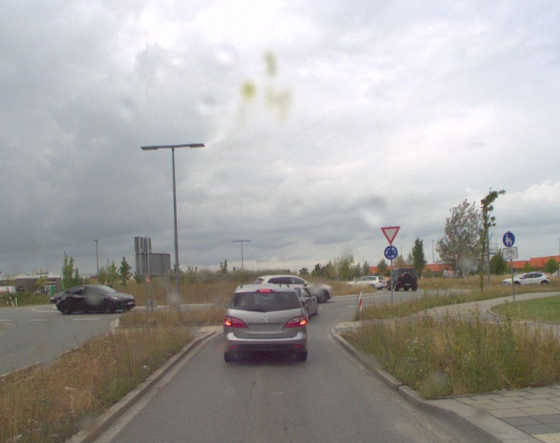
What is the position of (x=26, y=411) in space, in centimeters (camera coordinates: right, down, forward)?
(-271, 199, 510)

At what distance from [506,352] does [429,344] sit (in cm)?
182

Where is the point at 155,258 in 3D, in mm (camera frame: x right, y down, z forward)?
(-5388, 1576, 21639)

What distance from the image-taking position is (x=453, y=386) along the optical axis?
658 centimetres

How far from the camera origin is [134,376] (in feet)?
24.4

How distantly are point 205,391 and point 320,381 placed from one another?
6.46ft

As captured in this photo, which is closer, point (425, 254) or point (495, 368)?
point (495, 368)

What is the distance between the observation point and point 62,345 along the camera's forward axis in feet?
46.6

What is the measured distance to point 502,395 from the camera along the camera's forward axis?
6.12 metres

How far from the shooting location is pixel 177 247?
20.6 m

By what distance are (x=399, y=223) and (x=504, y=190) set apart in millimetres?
11468

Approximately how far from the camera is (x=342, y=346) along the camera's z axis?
12.5 metres

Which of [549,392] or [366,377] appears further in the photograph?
[366,377]

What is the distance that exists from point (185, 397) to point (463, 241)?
6475cm

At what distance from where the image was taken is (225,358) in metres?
10.1

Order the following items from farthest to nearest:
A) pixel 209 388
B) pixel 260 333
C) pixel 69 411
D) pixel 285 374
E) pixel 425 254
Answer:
pixel 425 254 > pixel 260 333 > pixel 285 374 > pixel 209 388 > pixel 69 411

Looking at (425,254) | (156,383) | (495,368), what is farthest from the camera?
(425,254)

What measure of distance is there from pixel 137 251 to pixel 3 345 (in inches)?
263

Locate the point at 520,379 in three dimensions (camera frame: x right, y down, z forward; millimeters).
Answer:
(3181, 2083, 6719)

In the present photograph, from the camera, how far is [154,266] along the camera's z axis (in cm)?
2157

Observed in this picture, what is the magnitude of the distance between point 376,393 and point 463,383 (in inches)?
47.4

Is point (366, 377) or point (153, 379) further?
point (366, 377)

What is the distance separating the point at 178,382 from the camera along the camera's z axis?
8.19 m
